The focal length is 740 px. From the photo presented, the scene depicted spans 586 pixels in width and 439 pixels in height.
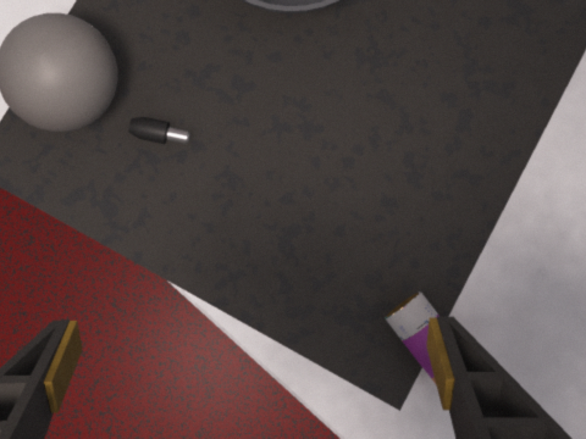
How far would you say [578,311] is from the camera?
17.68 inches

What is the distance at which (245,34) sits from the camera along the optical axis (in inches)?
18.20

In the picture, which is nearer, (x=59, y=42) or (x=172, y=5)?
(x=59, y=42)

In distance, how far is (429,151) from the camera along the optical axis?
18.02 inches

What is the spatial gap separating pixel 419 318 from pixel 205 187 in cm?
14.9

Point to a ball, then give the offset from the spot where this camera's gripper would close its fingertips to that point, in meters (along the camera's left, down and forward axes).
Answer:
(56, 72), offset (0.115, -0.105, 0.213)

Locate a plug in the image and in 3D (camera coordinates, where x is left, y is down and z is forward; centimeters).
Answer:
[156, 131], at (8.1, -5.3, 43.8)

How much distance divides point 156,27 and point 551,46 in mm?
249

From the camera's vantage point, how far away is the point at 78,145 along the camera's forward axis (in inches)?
17.64

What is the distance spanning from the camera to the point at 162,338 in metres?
1.157

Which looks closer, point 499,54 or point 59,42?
point 59,42

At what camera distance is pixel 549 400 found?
0.441 metres

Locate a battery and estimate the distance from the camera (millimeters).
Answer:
(414,327), 418 millimeters

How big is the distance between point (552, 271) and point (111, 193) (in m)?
0.272

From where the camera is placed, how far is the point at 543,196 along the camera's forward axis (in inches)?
18.02

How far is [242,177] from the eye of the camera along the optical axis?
0.450m

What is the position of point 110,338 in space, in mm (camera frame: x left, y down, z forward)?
(286, 187, 1153)

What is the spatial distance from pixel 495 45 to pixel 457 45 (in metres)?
0.024

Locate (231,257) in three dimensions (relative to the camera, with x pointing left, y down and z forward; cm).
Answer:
(3.7, 2.3, 44.3)
